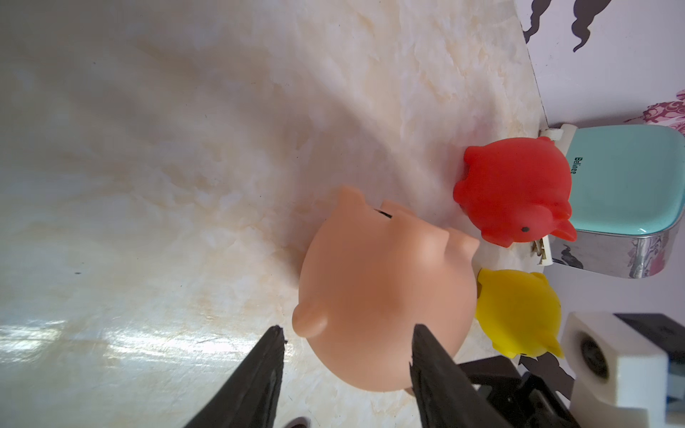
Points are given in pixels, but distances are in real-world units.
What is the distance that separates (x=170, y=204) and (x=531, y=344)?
428 millimetres

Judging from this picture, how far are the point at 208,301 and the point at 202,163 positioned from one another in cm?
7.6

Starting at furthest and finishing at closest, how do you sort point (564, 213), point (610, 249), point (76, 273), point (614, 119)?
point (614, 119) → point (610, 249) → point (564, 213) → point (76, 273)

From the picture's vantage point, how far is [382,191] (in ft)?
0.735

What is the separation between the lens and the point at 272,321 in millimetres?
171

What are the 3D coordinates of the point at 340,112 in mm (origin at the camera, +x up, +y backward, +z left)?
(66, -183, 4)

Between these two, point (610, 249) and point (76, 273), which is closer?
point (76, 273)

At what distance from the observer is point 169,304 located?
131 mm

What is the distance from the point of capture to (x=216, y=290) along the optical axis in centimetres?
14.5

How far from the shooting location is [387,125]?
215mm

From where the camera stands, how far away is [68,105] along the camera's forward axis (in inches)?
3.90

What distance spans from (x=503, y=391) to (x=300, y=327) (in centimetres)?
16.9

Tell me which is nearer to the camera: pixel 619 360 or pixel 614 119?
pixel 619 360

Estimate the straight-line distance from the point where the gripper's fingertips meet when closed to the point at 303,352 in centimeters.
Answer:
12.0

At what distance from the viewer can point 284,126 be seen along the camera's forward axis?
0.157 m

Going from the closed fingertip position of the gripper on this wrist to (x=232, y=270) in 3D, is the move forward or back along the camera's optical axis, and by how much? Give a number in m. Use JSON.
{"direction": "forward", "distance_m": 0.054}

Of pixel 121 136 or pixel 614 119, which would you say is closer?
pixel 121 136

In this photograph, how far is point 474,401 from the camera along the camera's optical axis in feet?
0.200

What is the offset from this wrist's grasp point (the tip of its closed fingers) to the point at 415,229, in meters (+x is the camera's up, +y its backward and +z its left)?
(0.040, -0.016, -0.032)

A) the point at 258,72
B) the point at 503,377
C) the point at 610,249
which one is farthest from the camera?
the point at 610,249

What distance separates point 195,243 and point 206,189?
2.9cm

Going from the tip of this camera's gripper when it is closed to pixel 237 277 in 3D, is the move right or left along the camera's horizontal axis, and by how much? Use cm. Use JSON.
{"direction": "left", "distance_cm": 6.9}

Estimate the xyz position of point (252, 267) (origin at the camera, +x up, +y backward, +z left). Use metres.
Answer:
(-0.038, -0.157, 0.061)

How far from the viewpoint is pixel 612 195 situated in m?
0.418

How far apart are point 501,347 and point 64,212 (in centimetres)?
46.6

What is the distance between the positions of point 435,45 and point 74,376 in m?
0.339

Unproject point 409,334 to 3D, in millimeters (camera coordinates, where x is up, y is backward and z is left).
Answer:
(-58, -115, -30)
